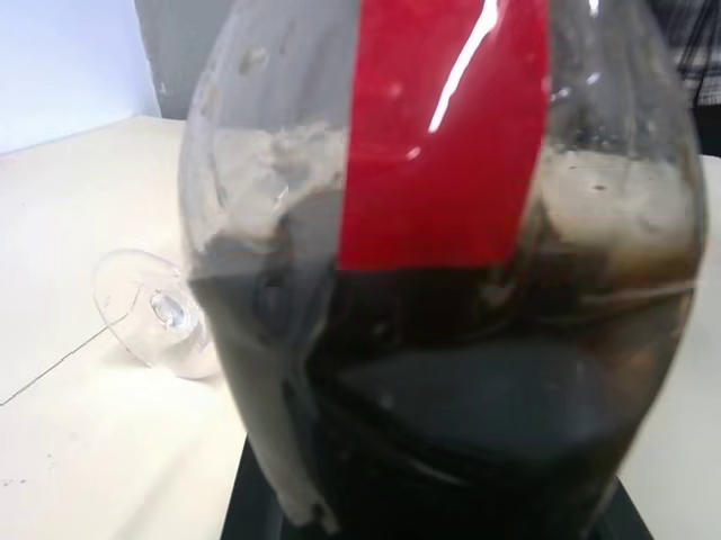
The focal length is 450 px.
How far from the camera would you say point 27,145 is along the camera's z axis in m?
0.589

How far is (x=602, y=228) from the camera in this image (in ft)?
0.436

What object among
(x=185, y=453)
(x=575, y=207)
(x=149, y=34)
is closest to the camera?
(x=575, y=207)

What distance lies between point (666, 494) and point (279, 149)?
19.7cm

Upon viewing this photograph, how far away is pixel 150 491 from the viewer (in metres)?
0.171

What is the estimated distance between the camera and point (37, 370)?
0.229 m

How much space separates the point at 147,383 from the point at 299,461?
15.9 cm

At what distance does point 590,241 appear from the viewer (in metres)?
0.129

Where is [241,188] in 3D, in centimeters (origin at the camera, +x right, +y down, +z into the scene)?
(-4.0, -2.9, 15.0)

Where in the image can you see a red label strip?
(446, 134)

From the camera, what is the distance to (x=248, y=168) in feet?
0.490

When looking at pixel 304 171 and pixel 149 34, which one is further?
pixel 149 34

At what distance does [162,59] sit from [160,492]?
70.5cm

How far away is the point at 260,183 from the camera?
0.144 m

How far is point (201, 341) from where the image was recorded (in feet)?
0.760

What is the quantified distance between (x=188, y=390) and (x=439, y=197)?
0.540 ft

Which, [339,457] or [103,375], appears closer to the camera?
[339,457]

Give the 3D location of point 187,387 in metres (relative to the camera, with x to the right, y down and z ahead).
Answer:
(-0.085, 0.057, 0.219)
